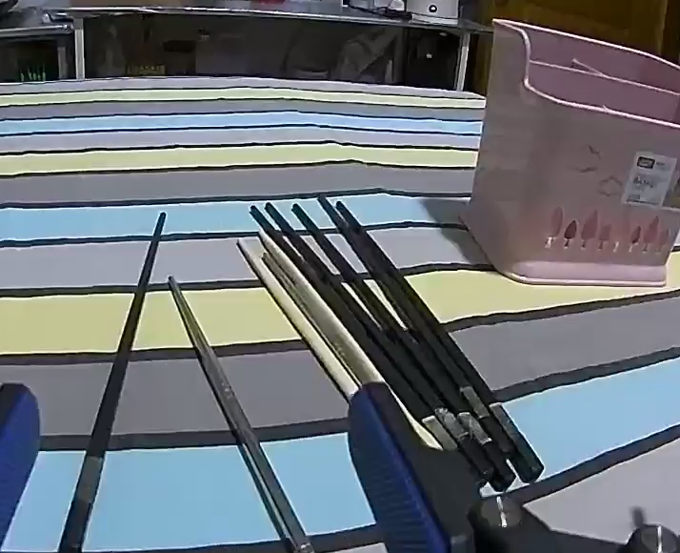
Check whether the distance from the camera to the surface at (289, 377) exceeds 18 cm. yes
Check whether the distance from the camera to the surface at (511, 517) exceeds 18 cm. no
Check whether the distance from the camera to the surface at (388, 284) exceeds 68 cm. no
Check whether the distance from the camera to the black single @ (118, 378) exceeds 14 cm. yes
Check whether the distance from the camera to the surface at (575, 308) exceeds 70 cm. no
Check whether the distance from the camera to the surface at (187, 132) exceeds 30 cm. yes
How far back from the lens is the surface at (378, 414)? 9.5 cm
